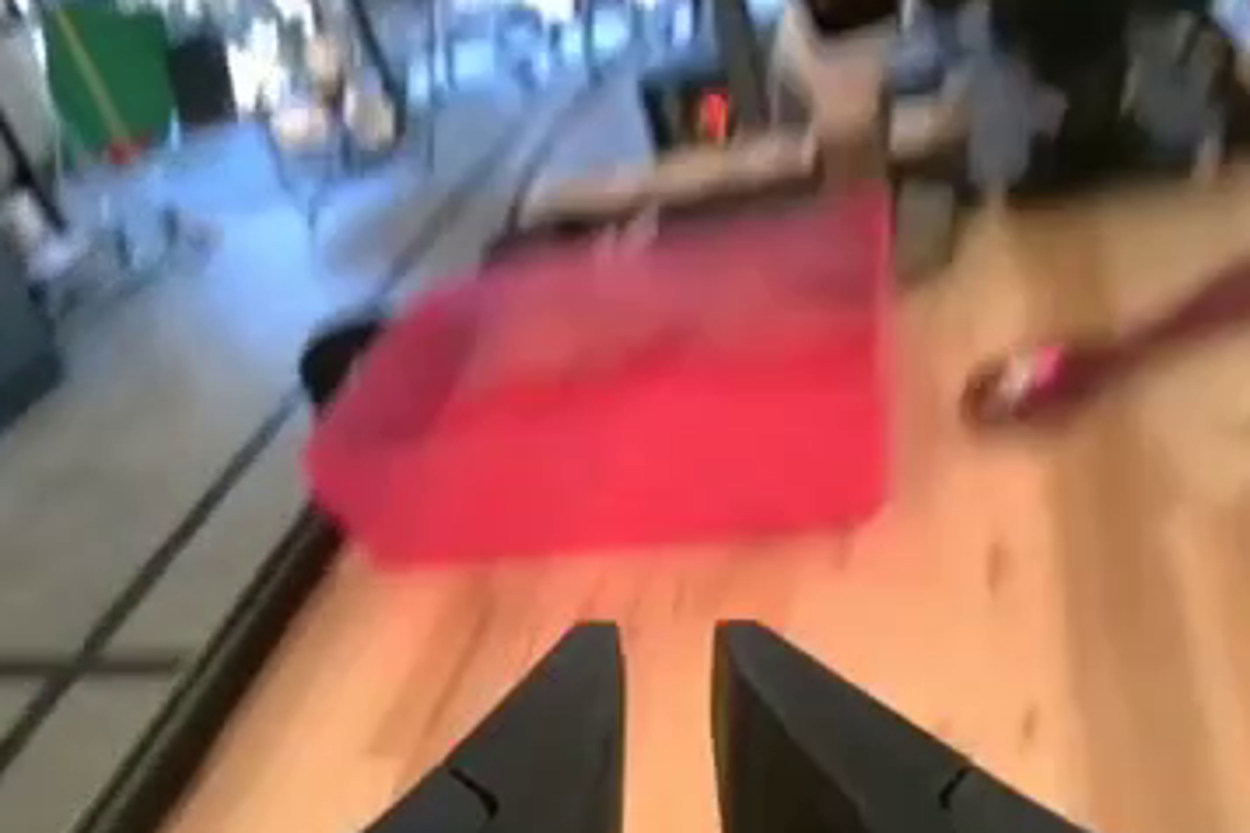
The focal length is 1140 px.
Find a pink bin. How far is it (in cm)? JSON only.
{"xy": [674, 421], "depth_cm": 43.1}
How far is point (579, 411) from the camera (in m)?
0.600
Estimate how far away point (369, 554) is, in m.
0.523
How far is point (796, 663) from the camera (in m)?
0.095
